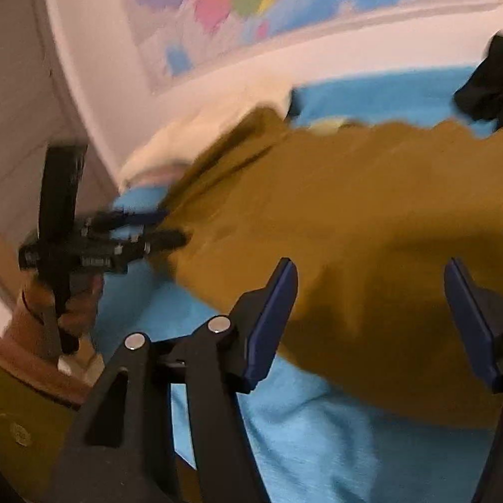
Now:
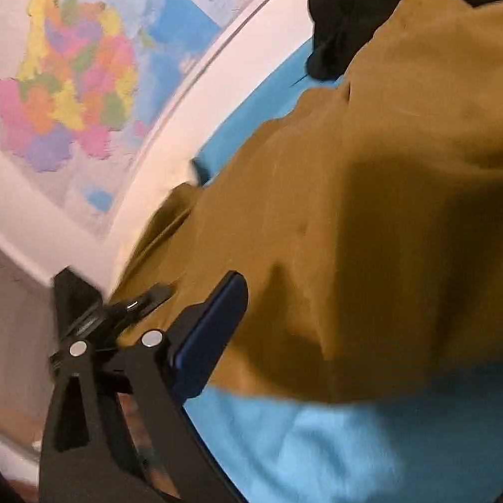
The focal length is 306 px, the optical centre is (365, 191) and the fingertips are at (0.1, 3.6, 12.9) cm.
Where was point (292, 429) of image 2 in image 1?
[315, 405]
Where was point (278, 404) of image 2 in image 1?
[304, 374]
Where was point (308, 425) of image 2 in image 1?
[335, 410]
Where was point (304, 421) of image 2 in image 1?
[331, 404]
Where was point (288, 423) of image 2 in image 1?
[311, 397]
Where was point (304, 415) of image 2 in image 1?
[332, 400]
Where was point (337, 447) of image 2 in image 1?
[355, 440]
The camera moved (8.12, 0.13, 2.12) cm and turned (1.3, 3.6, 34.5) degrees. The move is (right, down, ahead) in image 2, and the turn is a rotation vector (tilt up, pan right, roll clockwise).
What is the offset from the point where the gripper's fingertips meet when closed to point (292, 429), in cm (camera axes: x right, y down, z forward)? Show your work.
Same point in image 1: (315, 405)
Lens distortion: too large to triangulate
Depth ≈ 12.9 cm
Right of the camera ≈ -4.1 cm
Down from the camera ≈ 13.3 cm
From the fingertips = (right, down, depth) - fingertips = (-4.1, 13.3, 12.9) - (0.1, 3.6, 12.9) = (-4.2, 9.7, 0.0) cm
Between the fingers? no
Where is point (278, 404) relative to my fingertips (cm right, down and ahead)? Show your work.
Same point in image 1: (304, 374)
Lens distortion: too large to triangulate
Depth ≈ 14.6 cm
Right of the camera ≈ -5.3 cm
Down from the camera ≈ 12.8 cm
From the fingertips = (right, down, depth) - fingertips = (-5.3, 12.8, 14.6) - (0.1, 3.6, 12.9) = (-5.4, 9.2, 1.7) cm
Between the fingers? no
